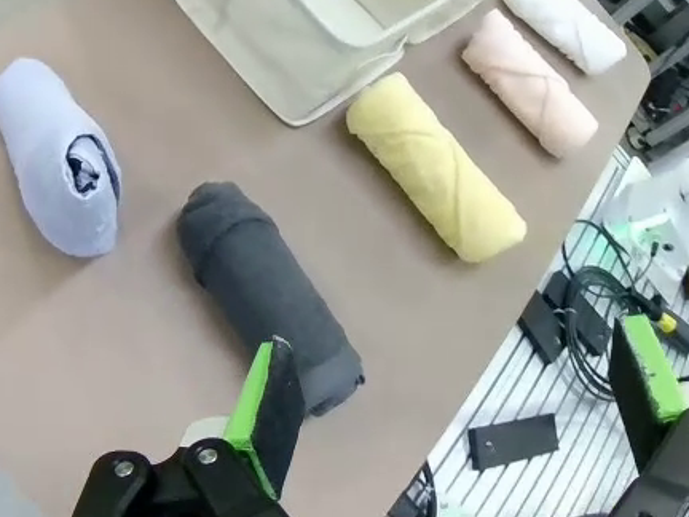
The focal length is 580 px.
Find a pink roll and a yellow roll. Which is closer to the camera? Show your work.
Pink roll: pixel (507, 63), depth: about 73.7 cm
Yellow roll: pixel (389, 118), depth: about 57.7 cm
Depths: 57.7 < 73.7
Answer: yellow roll
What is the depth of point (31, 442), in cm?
35.1
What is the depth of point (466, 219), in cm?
58.3
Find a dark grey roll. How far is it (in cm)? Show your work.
Location: (244, 265)
Edges: (196, 190), (335, 406)
Apparent size = sqrt((335 - 196)^2 + (406 - 190)^2) = 257 px
Actual size: about 20.7 cm
Depth = focal length * actual size / apparent size = 580 * 20.7 / 257 = 46.7 cm
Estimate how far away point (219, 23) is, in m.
0.559
